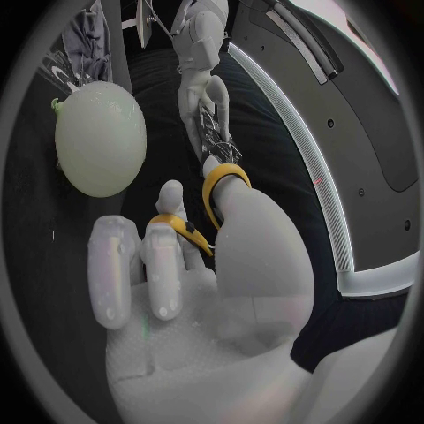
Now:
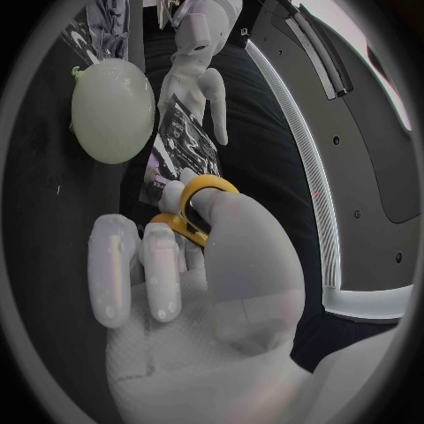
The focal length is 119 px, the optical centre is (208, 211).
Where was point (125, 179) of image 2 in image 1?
[126, 204]
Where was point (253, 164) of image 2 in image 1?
[252, 165]
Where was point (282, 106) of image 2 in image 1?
[272, 101]
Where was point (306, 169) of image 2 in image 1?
[304, 158]
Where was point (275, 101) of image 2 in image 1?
[264, 97]
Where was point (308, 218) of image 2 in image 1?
[313, 207]
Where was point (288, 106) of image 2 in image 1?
[278, 99]
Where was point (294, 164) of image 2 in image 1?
[292, 156]
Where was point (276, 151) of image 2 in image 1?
[272, 147]
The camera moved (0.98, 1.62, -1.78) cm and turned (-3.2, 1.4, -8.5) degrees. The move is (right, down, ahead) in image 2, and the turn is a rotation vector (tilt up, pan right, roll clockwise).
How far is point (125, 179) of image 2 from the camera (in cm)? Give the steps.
Same point in image 1: (126, 204)
Lens distortion: too large to triangulate
Depth ≈ 60.6 cm
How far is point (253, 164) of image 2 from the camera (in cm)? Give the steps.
Same point in image 1: (252, 165)
Lens distortion: too large to triangulate
Depth ≈ 92.6 cm
